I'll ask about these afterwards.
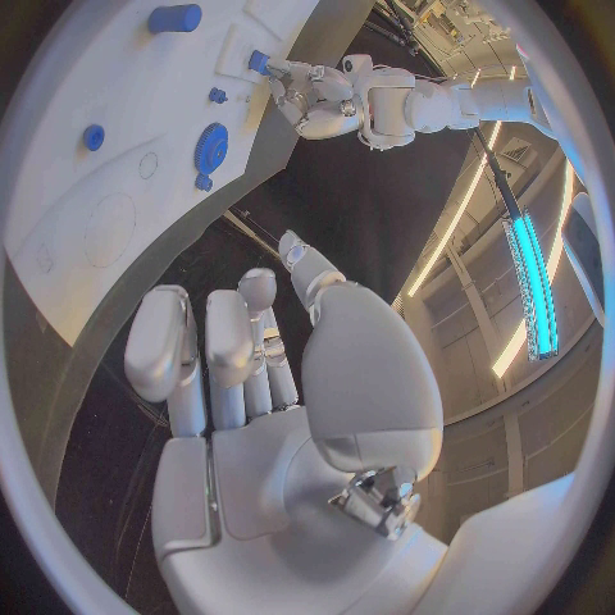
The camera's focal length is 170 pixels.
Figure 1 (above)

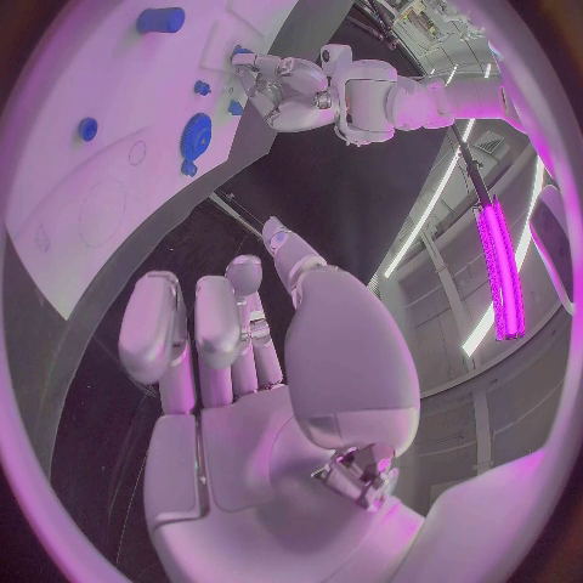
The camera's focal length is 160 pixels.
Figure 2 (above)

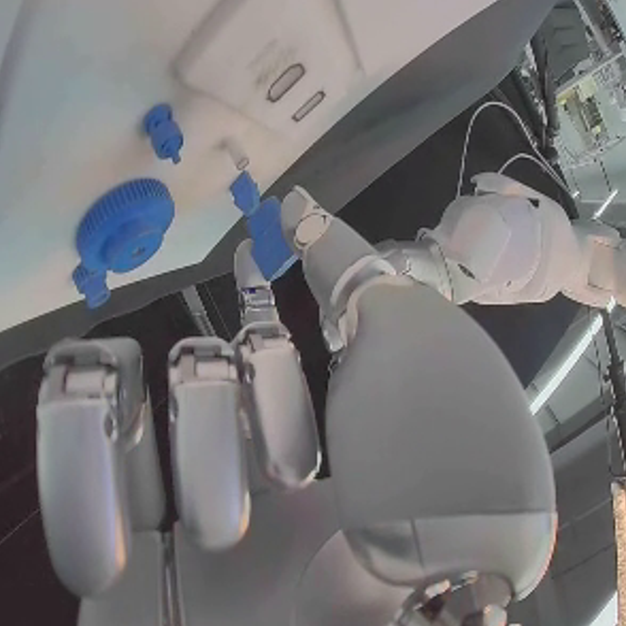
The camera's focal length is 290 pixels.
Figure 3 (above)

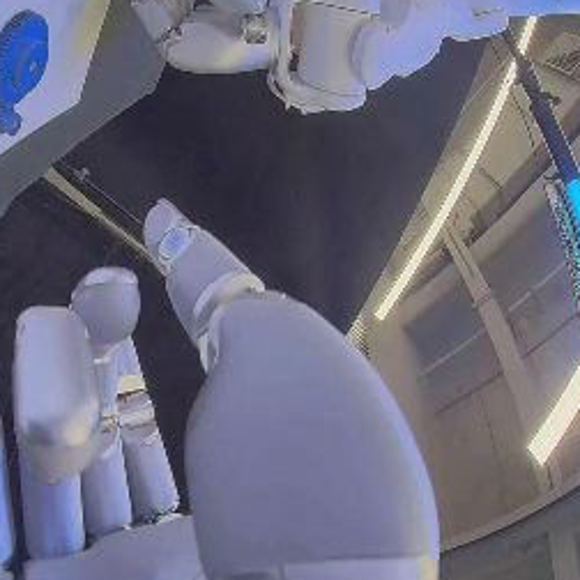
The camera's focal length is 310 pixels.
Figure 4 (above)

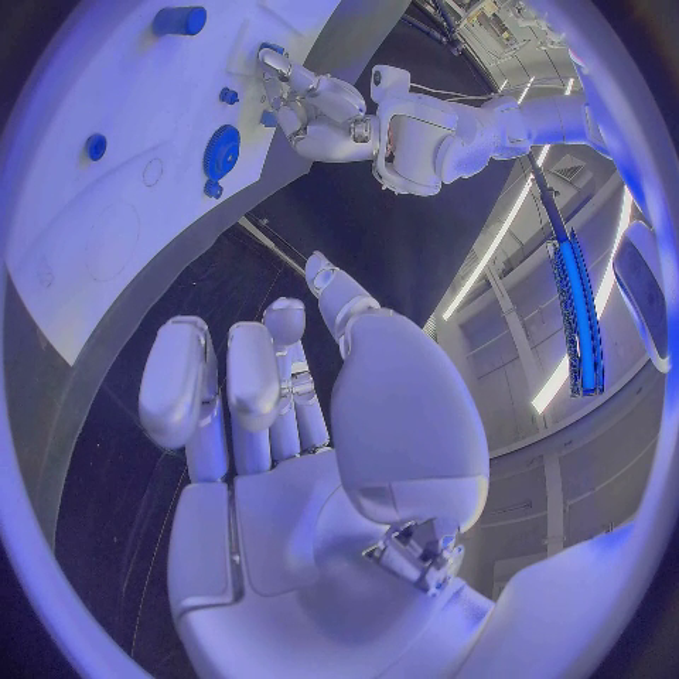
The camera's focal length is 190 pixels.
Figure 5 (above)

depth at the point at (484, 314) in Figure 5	218.3 cm
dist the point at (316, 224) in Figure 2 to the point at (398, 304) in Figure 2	185.5 cm
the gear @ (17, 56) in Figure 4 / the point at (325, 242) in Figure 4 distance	118.7 cm
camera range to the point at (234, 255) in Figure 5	73.3 cm
